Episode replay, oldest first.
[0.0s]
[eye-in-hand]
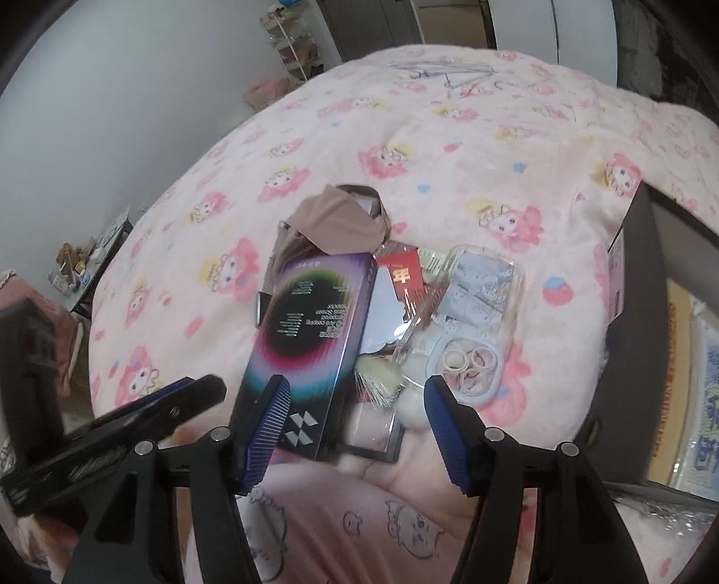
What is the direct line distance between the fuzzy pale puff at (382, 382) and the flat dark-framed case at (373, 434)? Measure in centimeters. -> 4.2
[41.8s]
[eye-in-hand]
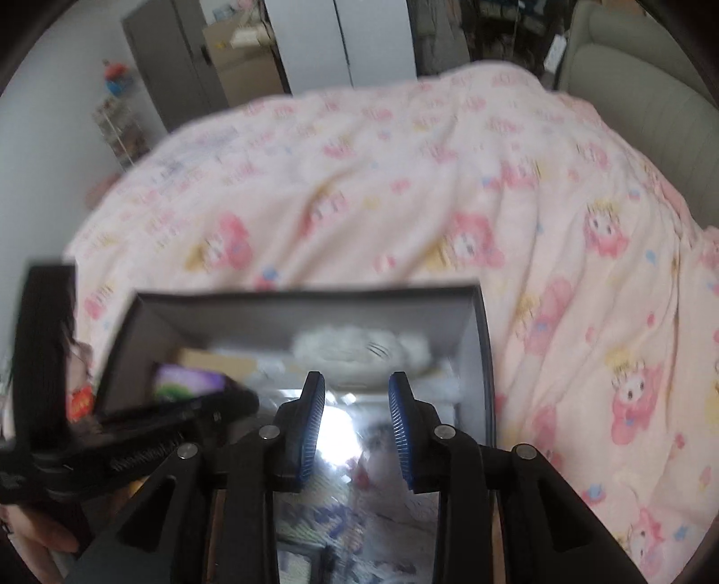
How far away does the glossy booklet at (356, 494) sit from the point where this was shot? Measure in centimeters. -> 15.2
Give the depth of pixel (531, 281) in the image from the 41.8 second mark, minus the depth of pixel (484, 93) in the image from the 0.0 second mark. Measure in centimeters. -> -20.0
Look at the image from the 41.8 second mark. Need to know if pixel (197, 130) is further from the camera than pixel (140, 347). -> Yep.
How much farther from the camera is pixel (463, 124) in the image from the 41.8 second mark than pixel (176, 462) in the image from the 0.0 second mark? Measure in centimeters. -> 38.1
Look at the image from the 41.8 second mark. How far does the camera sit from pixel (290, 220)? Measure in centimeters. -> 31.5
